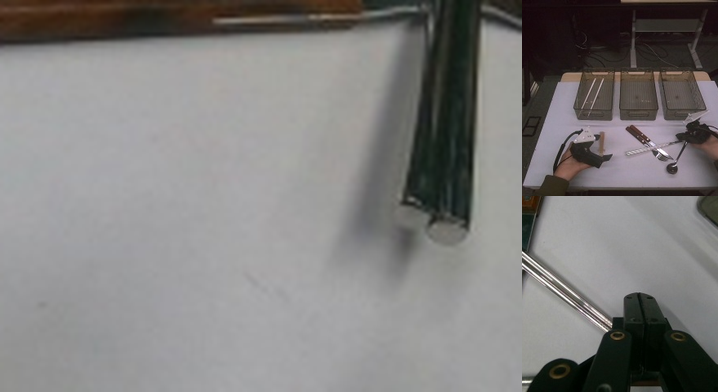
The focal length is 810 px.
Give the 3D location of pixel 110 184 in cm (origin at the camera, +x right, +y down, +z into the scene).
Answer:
(-3.3, -0.2, 17.2)

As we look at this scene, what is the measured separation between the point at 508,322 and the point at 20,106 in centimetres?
11.5

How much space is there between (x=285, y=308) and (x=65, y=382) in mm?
46

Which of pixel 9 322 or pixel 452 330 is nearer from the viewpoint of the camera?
pixel 9 322

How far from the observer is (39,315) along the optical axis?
0.147m

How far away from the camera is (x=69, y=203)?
166 mm

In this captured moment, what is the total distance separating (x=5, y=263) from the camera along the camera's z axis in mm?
153

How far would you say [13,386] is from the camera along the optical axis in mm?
136

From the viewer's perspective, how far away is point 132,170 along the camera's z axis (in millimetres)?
176

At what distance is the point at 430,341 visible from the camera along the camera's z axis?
0.164m

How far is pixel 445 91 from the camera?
195 millimetres

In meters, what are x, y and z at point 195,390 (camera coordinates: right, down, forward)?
(-0.012, 0.035, 0.144)

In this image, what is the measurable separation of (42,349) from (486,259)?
97 millimetres

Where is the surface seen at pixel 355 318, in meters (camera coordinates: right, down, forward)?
(0.018, 0.025, 0.163)

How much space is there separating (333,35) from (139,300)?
0.102 metres

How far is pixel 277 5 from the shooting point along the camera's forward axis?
21.3 cm

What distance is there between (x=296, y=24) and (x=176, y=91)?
0.138 feet

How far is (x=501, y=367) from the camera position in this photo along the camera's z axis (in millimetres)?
164

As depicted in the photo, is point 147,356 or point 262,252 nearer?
point 147,356

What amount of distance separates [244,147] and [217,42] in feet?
0.121
